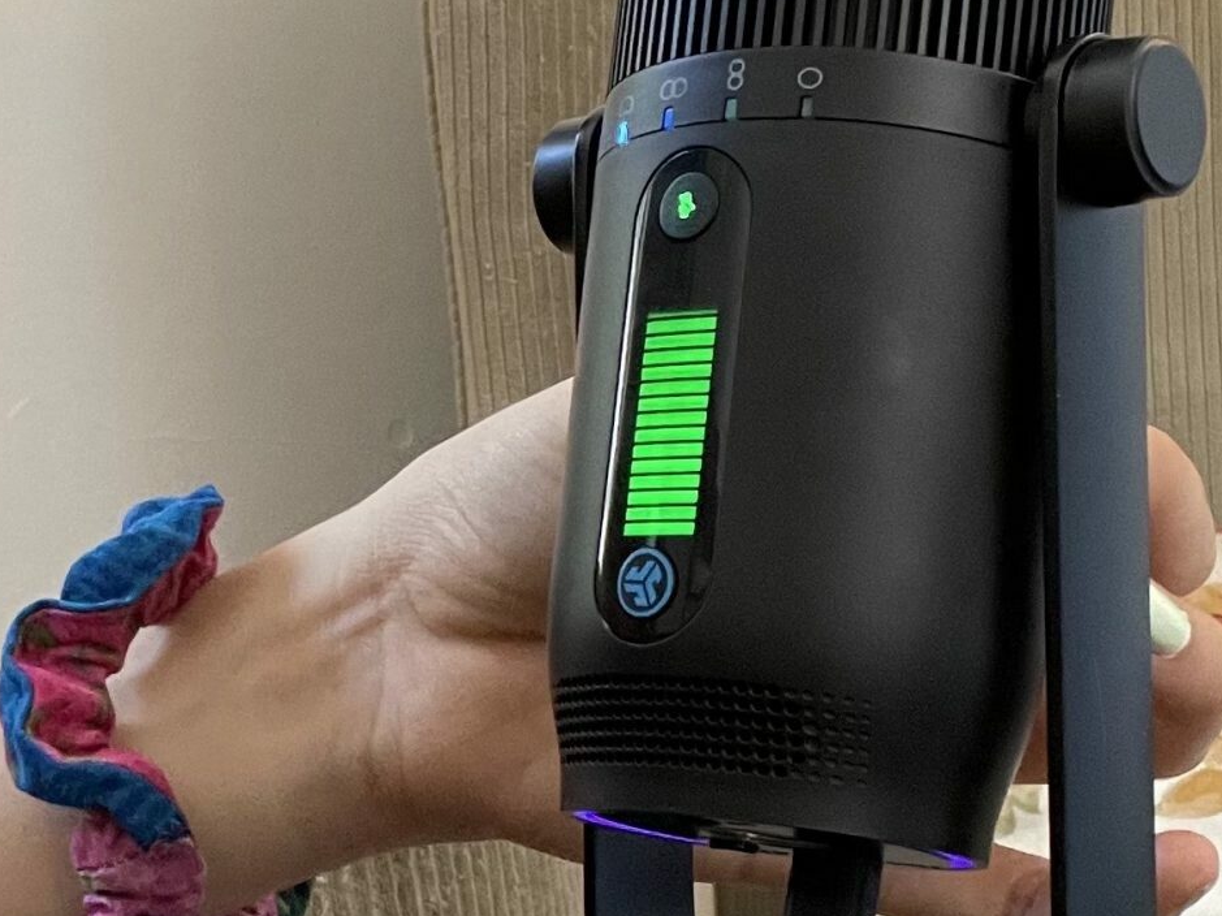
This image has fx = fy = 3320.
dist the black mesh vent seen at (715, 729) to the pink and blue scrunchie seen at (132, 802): 16 centimetres.
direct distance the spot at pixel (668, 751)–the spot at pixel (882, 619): 3 centimetres.
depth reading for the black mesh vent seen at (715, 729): 44 centimetres.
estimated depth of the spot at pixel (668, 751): 45 centimetres.
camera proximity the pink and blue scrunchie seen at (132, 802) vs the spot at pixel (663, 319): The spot at pixel (663, 319).
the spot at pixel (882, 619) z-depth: 44 centimetres.
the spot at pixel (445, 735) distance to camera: 60 centimetres.
